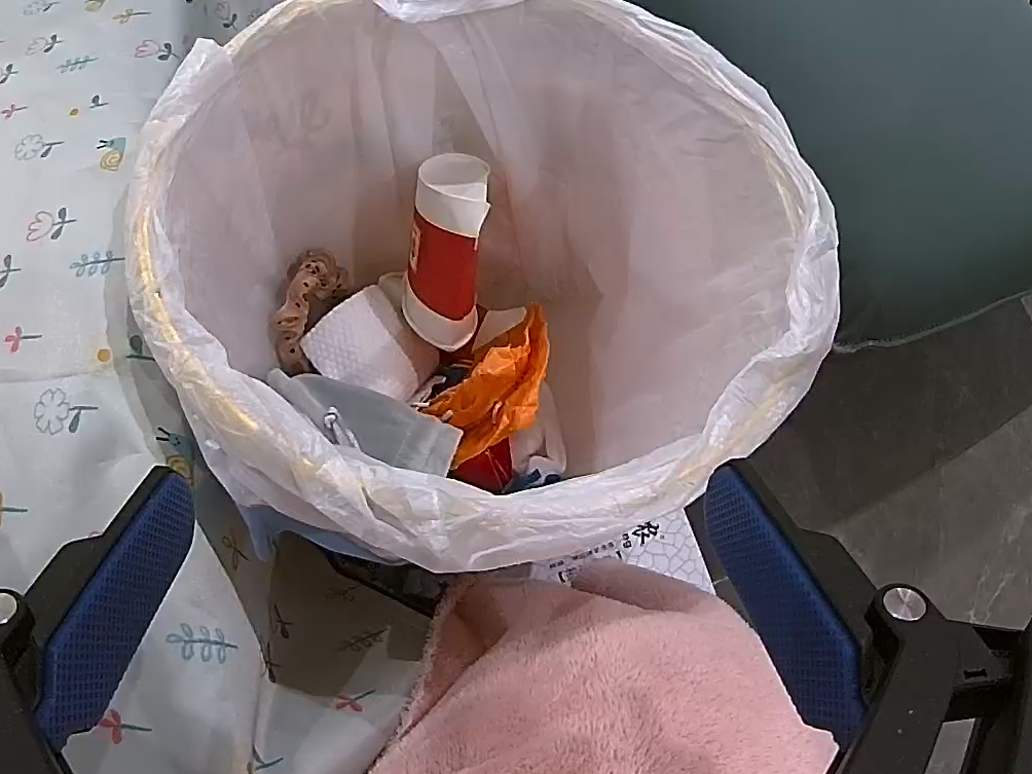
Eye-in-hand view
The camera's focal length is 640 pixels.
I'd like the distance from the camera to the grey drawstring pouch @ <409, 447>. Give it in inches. 11.7 inches or so.
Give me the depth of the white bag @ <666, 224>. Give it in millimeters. 309 millimeters from the camera.
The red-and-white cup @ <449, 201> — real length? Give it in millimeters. That's around 105 millimeters.
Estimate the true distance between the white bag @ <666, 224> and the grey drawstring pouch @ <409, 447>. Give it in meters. Roughly 0.168 meters in a straight line.
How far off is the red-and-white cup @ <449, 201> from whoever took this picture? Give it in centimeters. The red-and-white cup @ <449, 201> sits about 31.1 centimeters away.
